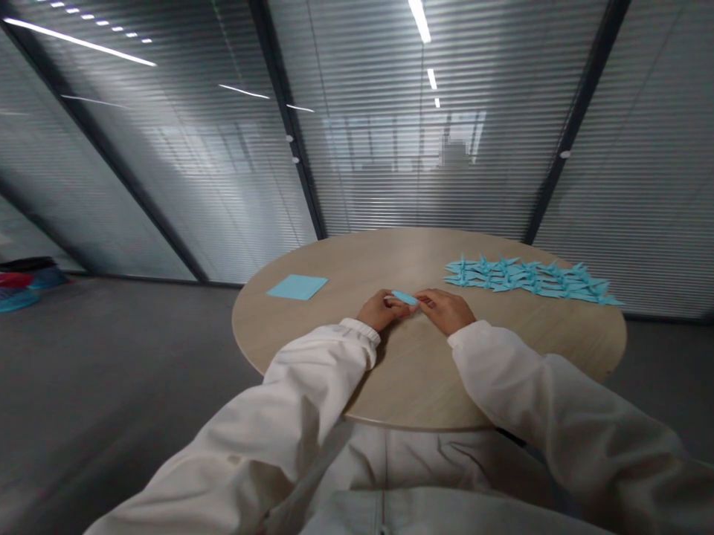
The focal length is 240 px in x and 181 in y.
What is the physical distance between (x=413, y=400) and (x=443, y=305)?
0.17 meters

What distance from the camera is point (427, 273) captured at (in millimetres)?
580

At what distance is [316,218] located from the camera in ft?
4.36

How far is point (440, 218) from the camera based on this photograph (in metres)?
1.17

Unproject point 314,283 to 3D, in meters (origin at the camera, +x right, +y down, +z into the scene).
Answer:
(-0.099, 0.052, 0.600)

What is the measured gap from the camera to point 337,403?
0.28m

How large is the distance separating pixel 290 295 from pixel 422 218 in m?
0.87

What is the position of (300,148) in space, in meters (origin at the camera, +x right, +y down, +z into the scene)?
(-0.243, -0.704, 1.116)

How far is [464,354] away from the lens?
11.83 inches

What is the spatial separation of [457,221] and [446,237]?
516 mm

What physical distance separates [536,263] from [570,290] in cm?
13.9

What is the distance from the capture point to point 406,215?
3.850ft

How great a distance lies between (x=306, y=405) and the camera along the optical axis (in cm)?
26.9

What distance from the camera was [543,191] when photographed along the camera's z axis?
893 millimetres

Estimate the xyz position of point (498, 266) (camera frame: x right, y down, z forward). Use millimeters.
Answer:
(371, -6, 573)

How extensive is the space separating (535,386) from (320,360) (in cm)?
25.1

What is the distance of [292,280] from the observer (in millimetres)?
617

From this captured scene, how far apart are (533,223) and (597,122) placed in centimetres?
48.4
